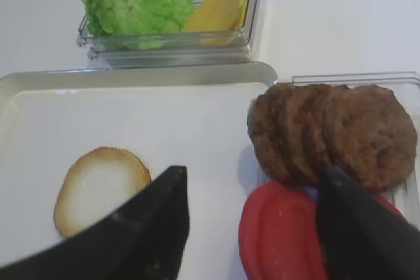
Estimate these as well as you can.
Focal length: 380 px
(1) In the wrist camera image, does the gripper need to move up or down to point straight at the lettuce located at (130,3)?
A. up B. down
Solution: A. up
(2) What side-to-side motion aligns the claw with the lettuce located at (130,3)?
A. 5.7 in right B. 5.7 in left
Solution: B. 5.7 in left
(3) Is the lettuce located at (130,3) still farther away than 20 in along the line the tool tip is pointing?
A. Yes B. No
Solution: B. No
